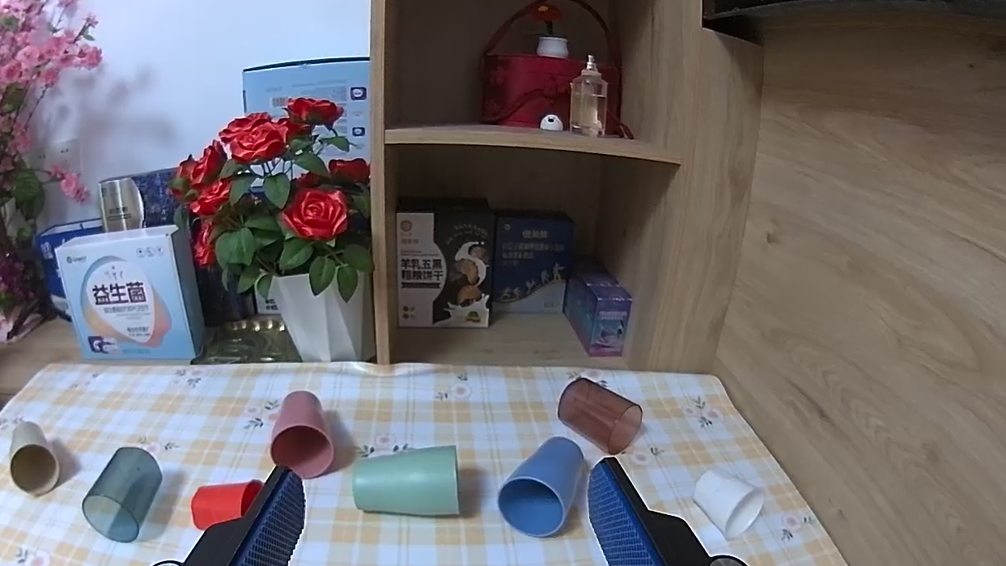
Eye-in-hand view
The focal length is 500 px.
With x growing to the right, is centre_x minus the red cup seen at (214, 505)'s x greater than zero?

Yes

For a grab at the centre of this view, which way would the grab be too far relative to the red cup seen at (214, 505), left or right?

Right

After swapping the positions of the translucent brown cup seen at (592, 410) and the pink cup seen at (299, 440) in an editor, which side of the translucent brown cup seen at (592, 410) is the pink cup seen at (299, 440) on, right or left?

Right

